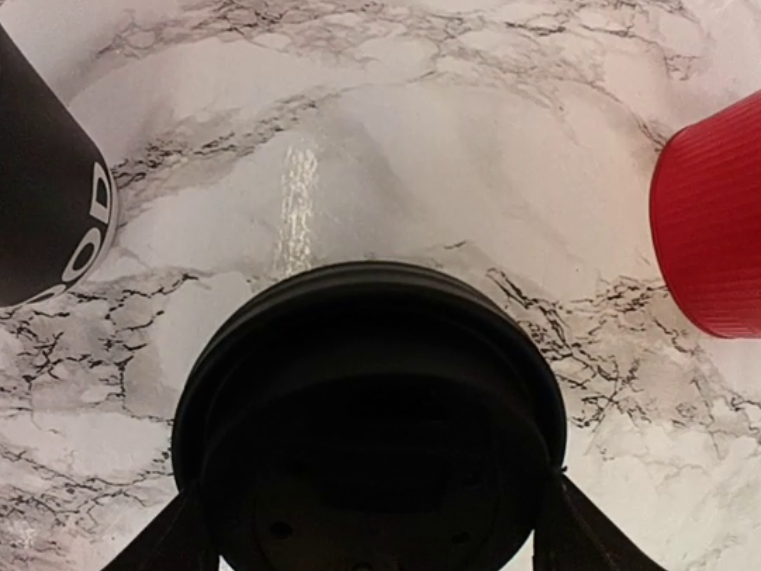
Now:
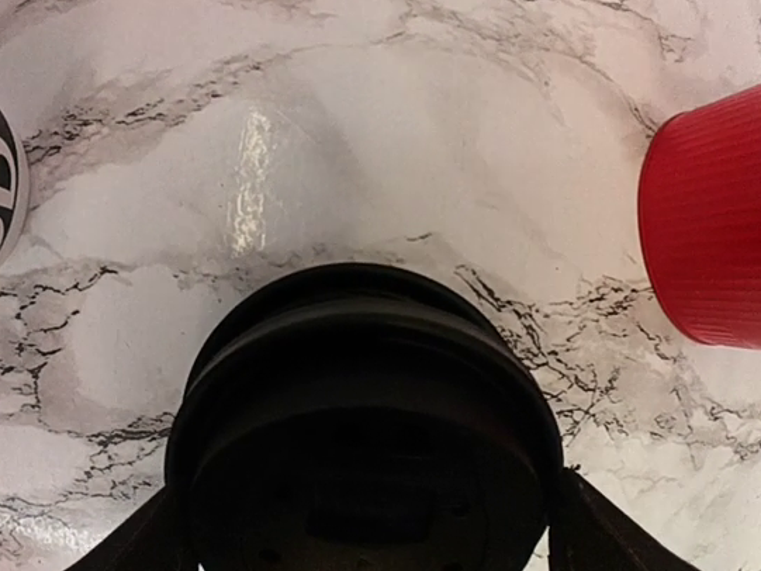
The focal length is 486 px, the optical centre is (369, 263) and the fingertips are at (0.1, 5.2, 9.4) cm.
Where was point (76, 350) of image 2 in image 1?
[160, 345]
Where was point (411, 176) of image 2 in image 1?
[446, 193]
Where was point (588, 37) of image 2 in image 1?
[598, 64]
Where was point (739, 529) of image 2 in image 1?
out of view
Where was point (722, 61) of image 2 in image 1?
[727, 74]
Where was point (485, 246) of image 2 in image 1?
[513, 252]
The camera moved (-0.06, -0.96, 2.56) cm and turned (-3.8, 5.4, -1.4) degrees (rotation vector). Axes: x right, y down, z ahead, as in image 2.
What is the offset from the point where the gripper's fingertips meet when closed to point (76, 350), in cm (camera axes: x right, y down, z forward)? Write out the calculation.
In image 1: (160, 345)
Lens distortion: too large to triangulate
Estimated depth ≈ 12.4 cm
Right of the camera ≈ -8.7 cm
Down from the camera ≈ 2.6 cm
From the fingertips = (right, down, depth) - fingertips = (-8.7, 2.6, 12.4) - (0.1, 5.2, 9.4) = (-8.8, -2.6, 3.0) cm
If I closed now, would that point be between the fingertips? no
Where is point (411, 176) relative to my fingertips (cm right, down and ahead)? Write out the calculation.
In image 1: (446, 193)
Lens distortion: small
With the camera's turn undone = (446, 193) rotated by (3.8, -5.4, 1.4) degrees = (402, 162)
Shift in y = 162 - 176 = -14 px
Pixels from centre = 162 - 263 = -101 px
Depth = (focal length · move down - pixels from centre · move ahead) / shift = (486 · (-0.96) - (-101) · 2.56) / (-14) = (-466.56 - (-258.56)) / (-14) = -208 / (-14) = 14.9 cm
Right of the camera = (x - centre x) · depth / focal length = (411 - 369) · 14.9 / 486 = 1.3 cm
Down from the camera = (y - centre y) · depth / focal length = (176 - 263) · 14.9 / 486 = -2.7 cm
From the fingertips = (right, down, depth) - fingertips = (1.3, -2.7, 14.9) - (0.1, 5.2, 9.4) = (1.2, -7.9, 5.5) cm
If I closed now, would that point be between the fingertips? no
